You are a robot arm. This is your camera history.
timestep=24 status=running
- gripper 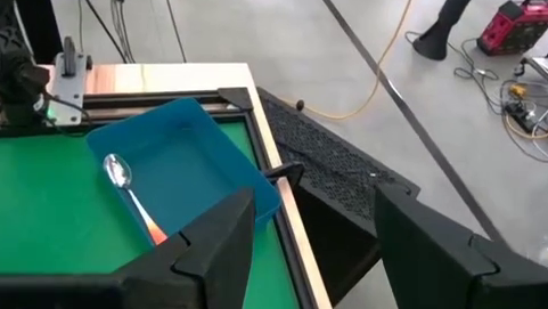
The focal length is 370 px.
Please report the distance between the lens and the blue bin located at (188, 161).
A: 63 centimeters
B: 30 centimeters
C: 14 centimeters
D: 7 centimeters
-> A
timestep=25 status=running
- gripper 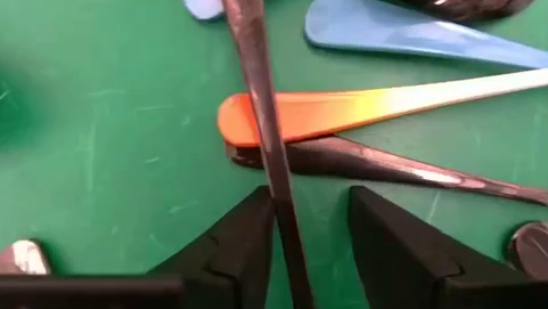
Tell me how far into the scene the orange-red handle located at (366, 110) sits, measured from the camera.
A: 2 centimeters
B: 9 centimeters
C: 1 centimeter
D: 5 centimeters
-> B
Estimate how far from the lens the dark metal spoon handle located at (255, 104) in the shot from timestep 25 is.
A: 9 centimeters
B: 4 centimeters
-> A
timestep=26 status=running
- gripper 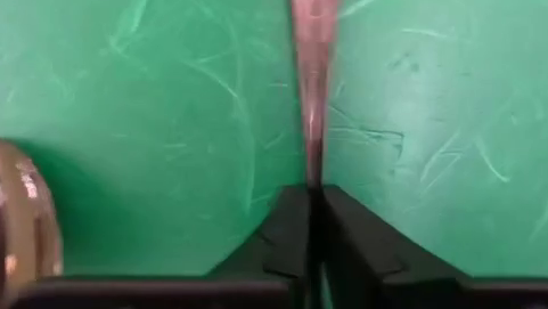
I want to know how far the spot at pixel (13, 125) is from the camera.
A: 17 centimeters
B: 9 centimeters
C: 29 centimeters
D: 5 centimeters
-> B
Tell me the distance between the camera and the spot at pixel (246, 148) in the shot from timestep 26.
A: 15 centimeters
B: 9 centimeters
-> B
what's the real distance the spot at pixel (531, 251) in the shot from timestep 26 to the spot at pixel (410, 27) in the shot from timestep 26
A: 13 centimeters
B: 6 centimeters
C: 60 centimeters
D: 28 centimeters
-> B
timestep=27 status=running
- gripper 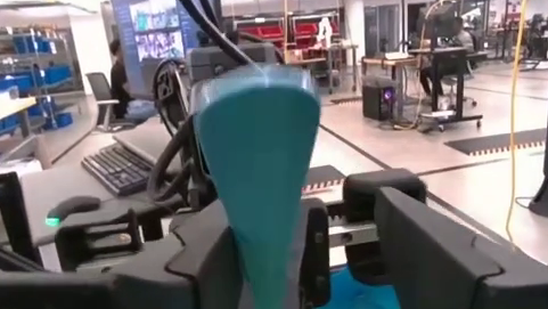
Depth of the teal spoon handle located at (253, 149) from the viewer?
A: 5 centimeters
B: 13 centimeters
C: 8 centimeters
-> C
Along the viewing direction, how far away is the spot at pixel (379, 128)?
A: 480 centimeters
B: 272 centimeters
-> A
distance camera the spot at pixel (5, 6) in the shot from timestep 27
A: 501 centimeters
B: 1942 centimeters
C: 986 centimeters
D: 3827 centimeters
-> A
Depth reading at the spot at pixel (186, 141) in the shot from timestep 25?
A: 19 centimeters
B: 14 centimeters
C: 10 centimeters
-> C
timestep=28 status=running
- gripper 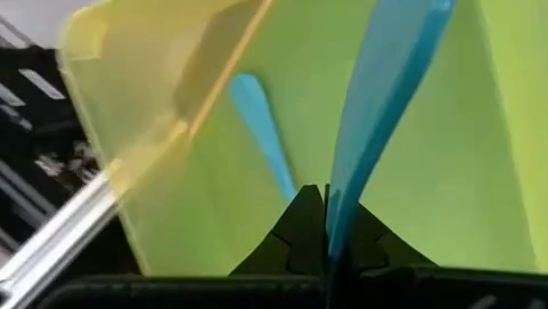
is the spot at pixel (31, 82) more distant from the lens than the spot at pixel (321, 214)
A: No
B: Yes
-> B
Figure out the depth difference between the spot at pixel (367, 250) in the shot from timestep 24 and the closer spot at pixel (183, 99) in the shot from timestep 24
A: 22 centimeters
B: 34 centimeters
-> B
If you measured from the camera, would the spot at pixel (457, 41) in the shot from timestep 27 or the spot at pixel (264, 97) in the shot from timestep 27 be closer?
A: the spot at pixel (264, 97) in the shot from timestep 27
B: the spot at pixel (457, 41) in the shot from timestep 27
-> A
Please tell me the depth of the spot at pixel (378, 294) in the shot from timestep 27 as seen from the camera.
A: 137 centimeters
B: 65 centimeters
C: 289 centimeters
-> B
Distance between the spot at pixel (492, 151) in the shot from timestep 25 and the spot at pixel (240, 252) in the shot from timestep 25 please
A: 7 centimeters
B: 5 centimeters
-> A
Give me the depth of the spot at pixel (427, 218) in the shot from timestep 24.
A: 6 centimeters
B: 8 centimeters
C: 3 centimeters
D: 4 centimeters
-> B
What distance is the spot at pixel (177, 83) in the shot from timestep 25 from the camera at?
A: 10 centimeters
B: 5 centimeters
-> A
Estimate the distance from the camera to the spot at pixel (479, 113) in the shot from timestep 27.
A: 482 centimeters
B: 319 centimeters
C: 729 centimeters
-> A
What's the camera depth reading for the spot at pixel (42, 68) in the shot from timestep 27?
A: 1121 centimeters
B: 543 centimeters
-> B
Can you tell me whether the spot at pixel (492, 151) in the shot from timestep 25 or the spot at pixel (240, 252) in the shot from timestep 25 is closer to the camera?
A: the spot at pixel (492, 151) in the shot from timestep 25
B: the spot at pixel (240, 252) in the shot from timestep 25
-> B
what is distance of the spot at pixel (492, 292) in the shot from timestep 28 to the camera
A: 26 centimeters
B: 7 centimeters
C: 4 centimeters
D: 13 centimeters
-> C
